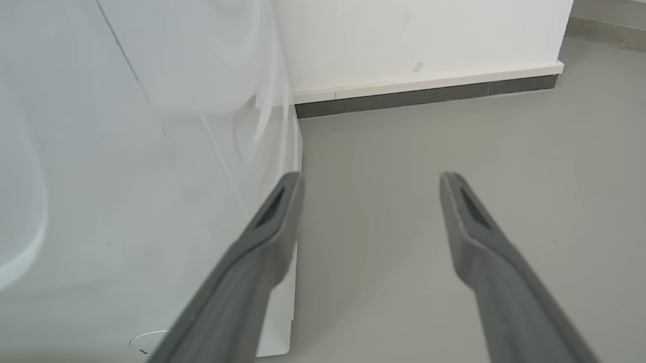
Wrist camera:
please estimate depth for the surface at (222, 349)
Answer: 6.5 centimeters
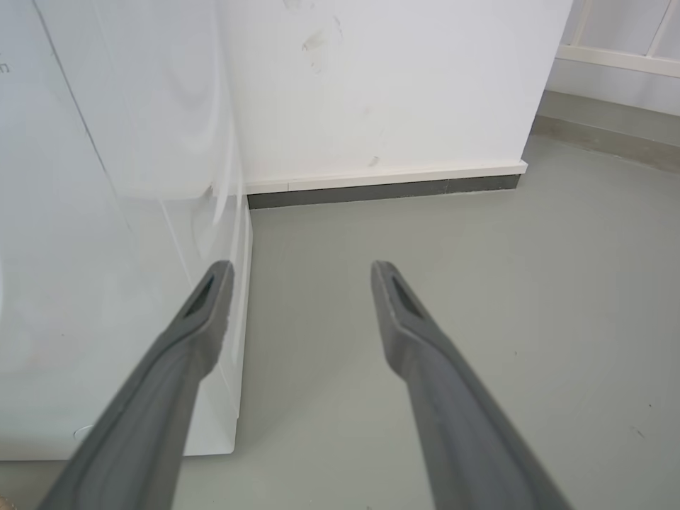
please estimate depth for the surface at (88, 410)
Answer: 31.9 centimeters
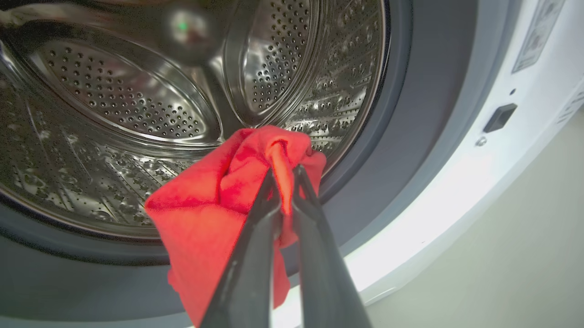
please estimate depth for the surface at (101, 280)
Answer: 17.0 centimeters
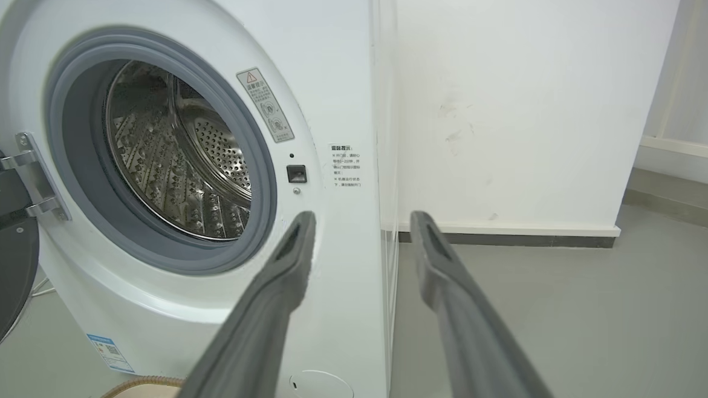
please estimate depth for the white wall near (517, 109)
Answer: 81.4 centimeters
